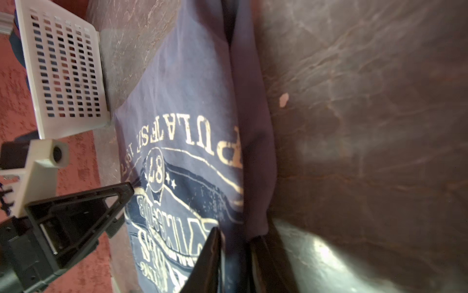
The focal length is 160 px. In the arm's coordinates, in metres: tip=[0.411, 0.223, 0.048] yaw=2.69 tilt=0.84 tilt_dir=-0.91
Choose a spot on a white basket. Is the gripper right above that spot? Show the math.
White basket: at (59, 39)
Spot straight below the gripper: (259, 214)
Offset right in the image: about -0.376 m
Offset up in the image: about 0.199 m
Image right, in the arm's axes = (cos(yaw), sin(yaw)) = (cos(2.69), sin(2.69)) = (-0.900, 0.436)
Image up, in the arm's axes = (-sin(yaw), cos(yaw)) = (-0.436, -0.900)
Move = offset right * image right + offset up * image up = -0.376 * (-0.900, 0.436) + 0.199 * (-0.436, -0.900) = (0.252, -0.343) m
New position = tip + move = (0.411, 0.223) + (0.252, -0.343) = (0.663, -0.120) m
Distance to move = sqrt(0.252^2 + (-0.343)^2) = 0.426 m
Lined up (within 0.02 m)? 0.426 >= 0.02, so no
